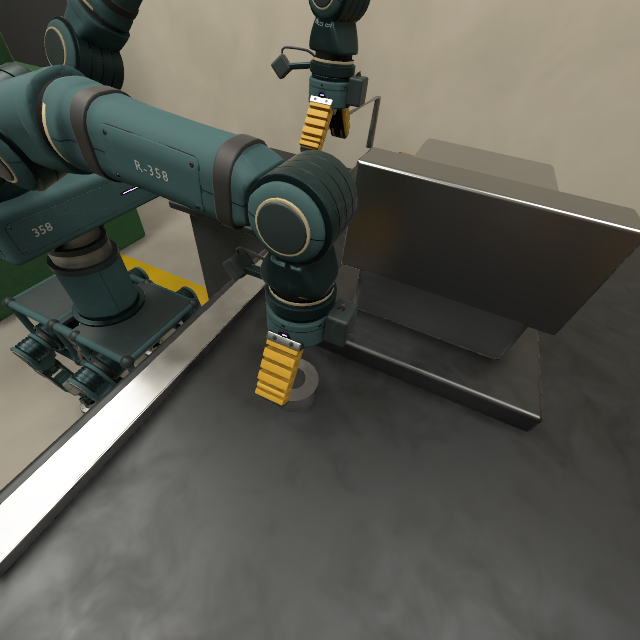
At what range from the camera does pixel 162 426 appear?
40.4cm

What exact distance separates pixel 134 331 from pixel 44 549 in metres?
0.69

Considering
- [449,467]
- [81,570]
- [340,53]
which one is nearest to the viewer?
[81,570]

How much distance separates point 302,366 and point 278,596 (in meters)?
0.25

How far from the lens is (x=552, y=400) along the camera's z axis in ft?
1.58

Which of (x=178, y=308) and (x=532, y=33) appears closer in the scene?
(x=178, y=308)

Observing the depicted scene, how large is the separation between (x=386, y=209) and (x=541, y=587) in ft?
1.44

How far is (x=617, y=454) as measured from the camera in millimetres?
431

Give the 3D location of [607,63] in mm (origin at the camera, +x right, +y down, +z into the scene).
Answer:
(1063, -948, 1171)

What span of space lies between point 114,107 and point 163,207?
2457 millimetres

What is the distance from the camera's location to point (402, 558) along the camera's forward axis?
330mm

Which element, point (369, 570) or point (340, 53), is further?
point (340, 53)

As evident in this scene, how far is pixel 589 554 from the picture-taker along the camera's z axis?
347mm

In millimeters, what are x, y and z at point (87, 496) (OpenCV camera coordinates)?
(-253, 192, 344)

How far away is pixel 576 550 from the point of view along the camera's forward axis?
1.143 feet

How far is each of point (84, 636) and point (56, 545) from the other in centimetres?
8.6

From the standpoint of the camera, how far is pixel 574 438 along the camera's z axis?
17.39 inches

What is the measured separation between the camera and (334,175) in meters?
0.23

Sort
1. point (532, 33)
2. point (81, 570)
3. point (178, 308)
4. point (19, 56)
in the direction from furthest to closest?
point (19, 56) > point (532, 33) > point (178, 308) > point (81, 570)

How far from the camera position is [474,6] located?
121.9 centimetres

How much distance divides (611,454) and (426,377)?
26.5 centimetres

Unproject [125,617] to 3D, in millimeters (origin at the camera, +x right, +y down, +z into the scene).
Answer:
(-174, 266, 283)

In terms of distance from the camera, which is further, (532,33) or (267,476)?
(532,33)
